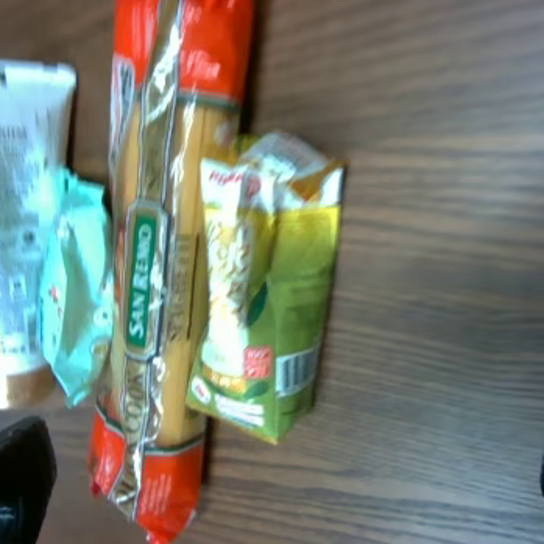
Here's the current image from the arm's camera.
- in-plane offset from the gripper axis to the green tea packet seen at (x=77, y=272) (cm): left 11.9, then down 4.7
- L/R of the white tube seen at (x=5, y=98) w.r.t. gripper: left
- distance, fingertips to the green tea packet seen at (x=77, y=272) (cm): 21.5
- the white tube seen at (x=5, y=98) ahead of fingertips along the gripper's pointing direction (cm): 22.3
